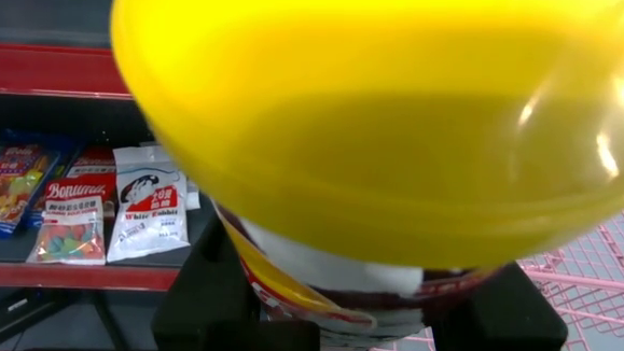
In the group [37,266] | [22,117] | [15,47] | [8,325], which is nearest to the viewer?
[15,47]

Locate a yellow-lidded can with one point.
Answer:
[396, 104]

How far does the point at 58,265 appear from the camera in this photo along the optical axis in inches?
23.21

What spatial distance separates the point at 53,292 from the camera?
35.82 inches

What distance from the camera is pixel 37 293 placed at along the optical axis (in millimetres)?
901

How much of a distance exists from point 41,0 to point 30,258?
45.7 centimetres

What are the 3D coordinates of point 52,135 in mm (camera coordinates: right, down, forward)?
(-540, -84, 726)

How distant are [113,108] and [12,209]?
0.247 meters

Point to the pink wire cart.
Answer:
(600,288)

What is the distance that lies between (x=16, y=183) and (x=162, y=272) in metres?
0.335

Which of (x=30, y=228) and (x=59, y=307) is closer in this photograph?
(x=30, y=228)

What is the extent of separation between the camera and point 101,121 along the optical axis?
719mm

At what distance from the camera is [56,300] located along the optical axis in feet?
2.956

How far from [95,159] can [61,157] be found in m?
0.060

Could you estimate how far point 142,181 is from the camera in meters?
0.645

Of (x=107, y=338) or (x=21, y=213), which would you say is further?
(x=107, y=338)

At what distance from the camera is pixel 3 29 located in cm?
28.6

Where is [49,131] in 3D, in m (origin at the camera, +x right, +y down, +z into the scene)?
(-0.554, -0.092, 0.736)

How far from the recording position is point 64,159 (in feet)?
2.312
